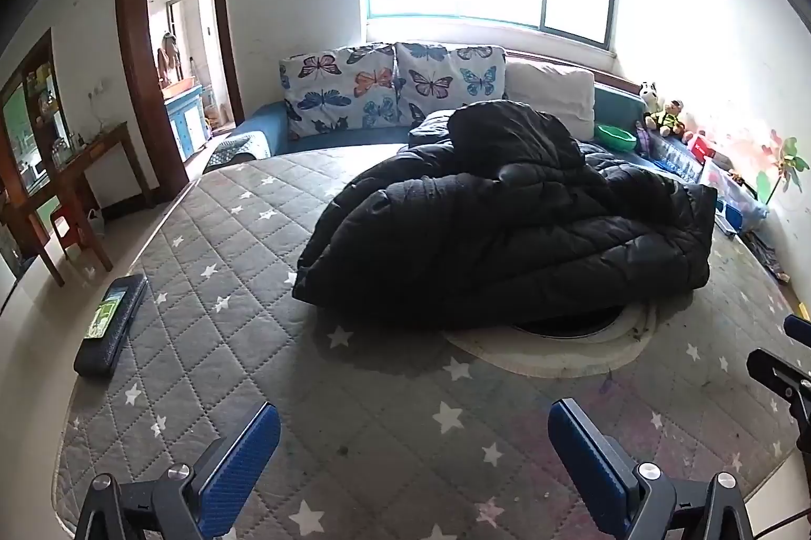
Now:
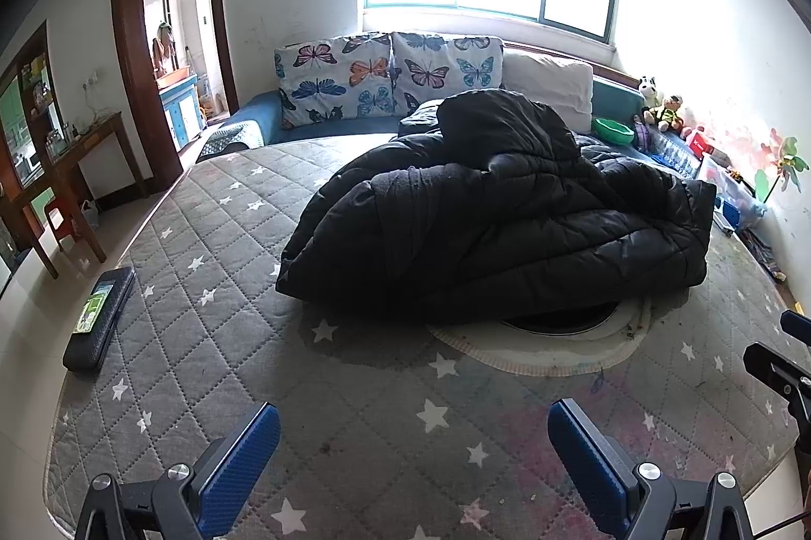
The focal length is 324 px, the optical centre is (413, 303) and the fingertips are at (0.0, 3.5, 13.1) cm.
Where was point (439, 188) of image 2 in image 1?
[453, 196]
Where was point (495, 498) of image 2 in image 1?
[510, 496]
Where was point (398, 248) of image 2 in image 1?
[414, 255]
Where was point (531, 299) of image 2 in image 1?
[541, 304]
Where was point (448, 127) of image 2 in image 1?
[458, 137]
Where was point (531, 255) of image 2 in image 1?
[540, 260]
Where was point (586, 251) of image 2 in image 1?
[593, 257]
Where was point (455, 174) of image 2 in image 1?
[467, 183]
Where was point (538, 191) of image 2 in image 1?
[545, 199]
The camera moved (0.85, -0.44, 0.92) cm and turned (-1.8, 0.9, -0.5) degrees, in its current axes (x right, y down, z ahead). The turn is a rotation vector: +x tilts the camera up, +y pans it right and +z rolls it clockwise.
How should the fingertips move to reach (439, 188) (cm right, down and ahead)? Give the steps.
Same point in image 1: (453, 196)
Lens distortion: small
Without the rotation = (453, 196) rotated by (1.8, -0.9, 0.5) degrees = (449, 185)
Parallax in x = 449 − 439 = 10 px
Pixels from centre = 449 − 413 = 36 px
Depth = (focal length × move right − pixels from centre × move ahead) / parallax = (324 × 0.85 − 36 × 0.92) / 10 = (275.4 − 33.12) / 10 = 242.28 / 10 = 24.2 cm
Right of the camera ≈ 2.1 cm
Down from the camera ≈ -9.1 cm
Offset = (right, down, depth) − fingertips = (2.1, -9.1, 24.2) − (0.0, 3.5, 13.1) = (2.1, -12.6, 11.1) cm
Would closing now pinch that exact spot? no
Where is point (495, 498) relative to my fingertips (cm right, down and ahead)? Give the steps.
Same point in image 1: (510, 496)
Lens distortion: too large to triangulate
Depth by eye ≈ 21.8 cm
Right of the camera ≈ 6.6 cm
Down from the camera ≈ 15.5 cm
Offset = (right, down, depth) − fingertips = (6.6, 15.5, 21.8) − (0.0, 3.5, 13.1) = (6.6, 12.0, 8.7) cm
Would closing now pinch that exact spot? no
